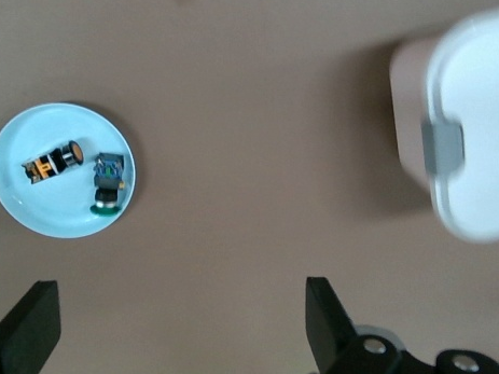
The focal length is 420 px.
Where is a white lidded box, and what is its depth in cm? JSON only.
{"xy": [493, 136], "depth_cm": 41.9}
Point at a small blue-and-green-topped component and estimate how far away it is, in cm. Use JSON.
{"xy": [111, 181], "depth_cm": 53.9}
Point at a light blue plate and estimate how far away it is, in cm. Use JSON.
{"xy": [41, 201], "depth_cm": 56.9}
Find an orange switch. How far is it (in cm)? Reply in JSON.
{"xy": [55, 162], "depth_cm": 52.4}
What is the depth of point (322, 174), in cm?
58.4
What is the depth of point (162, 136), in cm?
55.8
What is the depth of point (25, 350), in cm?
12.3
